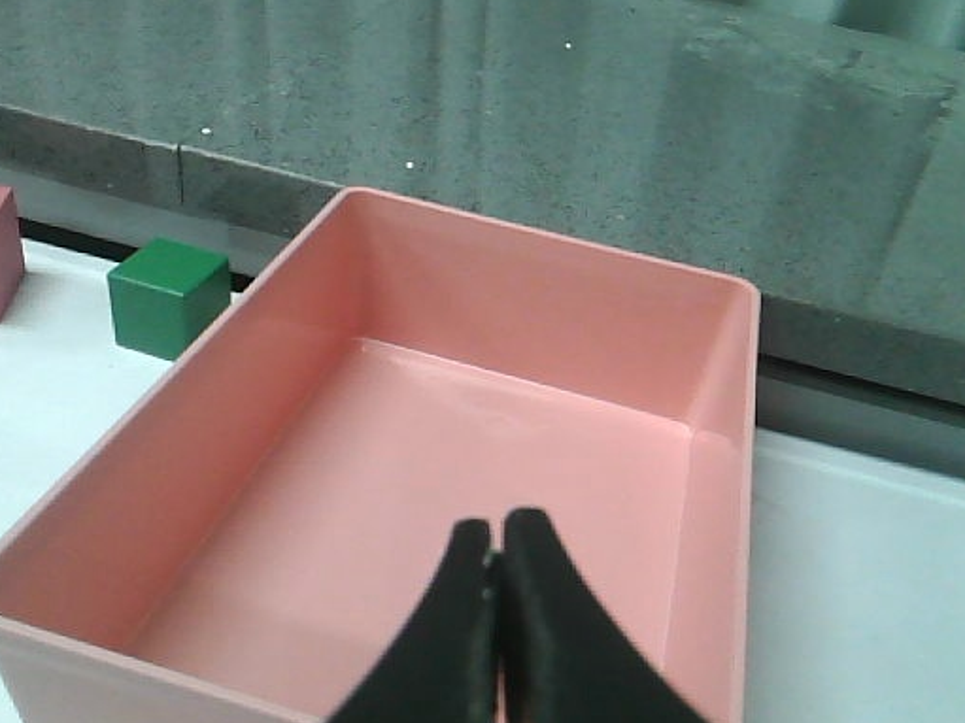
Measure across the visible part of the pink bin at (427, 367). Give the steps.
Actual size ≈ 25.3 cm
Opposite edges: (56, 488), (748, 517)
Apparent size = √((748 - 56)² + (517 - 488)²) = 693 px
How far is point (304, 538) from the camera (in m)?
0.439
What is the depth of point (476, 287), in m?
0.540
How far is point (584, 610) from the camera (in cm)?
8.8
